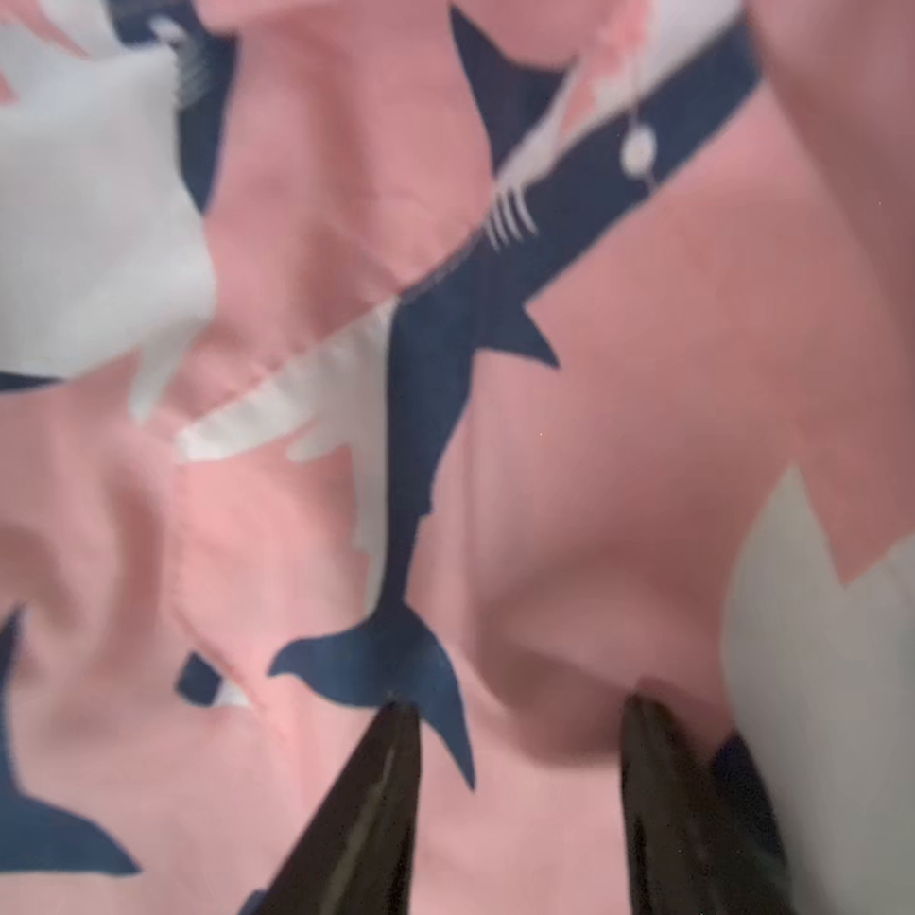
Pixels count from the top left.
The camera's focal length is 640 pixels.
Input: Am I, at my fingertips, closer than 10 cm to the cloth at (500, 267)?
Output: yes
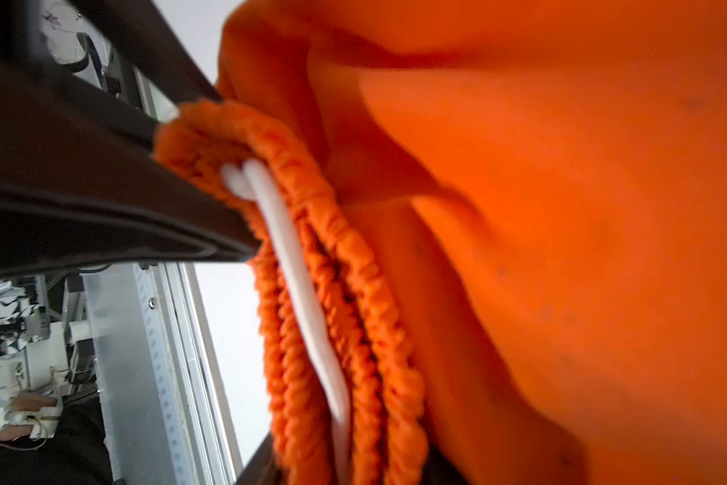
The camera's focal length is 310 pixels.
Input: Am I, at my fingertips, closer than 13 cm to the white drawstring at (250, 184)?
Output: yes
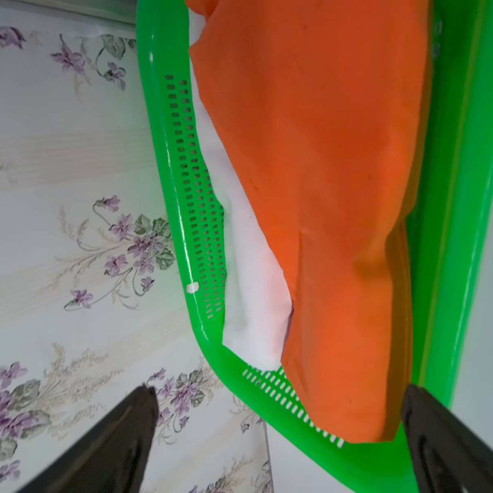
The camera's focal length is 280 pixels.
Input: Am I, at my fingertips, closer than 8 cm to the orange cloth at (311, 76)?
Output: no
